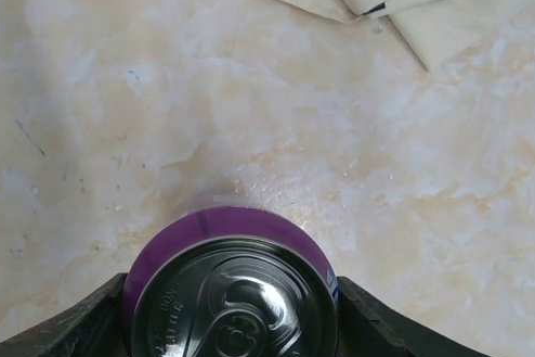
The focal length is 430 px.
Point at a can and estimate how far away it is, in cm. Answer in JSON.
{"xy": [230, 295], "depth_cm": 10.9}
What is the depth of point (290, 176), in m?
0.24
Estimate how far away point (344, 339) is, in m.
0.12
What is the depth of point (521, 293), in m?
0.26
